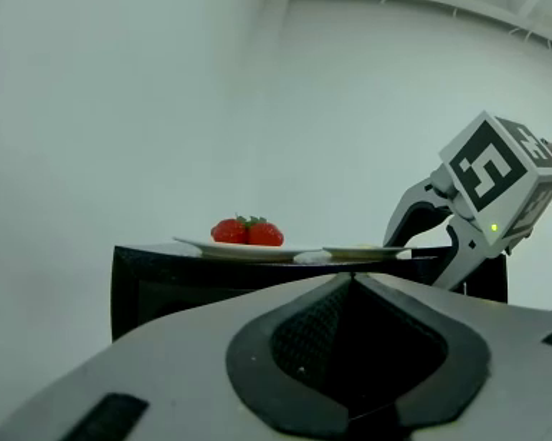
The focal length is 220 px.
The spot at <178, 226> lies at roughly 79.0 cm from the camera.
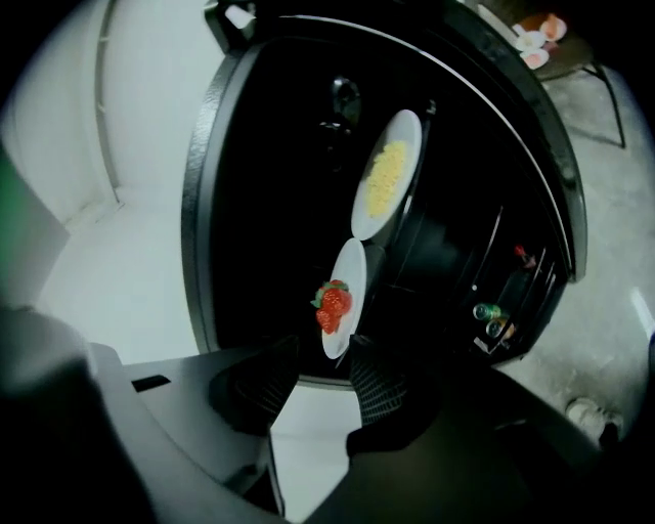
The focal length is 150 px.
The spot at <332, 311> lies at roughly 17.4 cm from the camera.
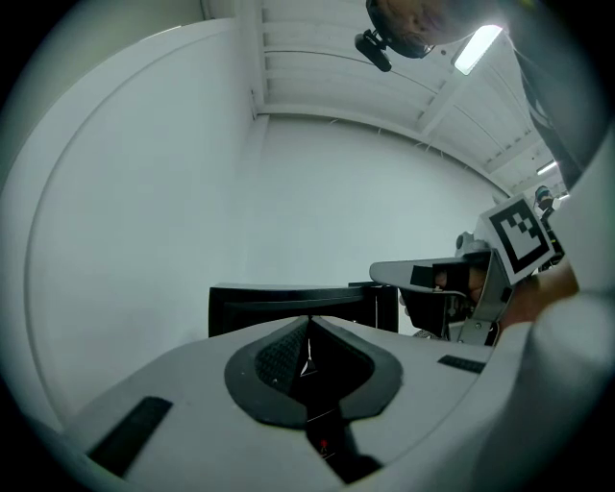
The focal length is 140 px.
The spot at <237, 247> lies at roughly 92.5 cm from the camera.
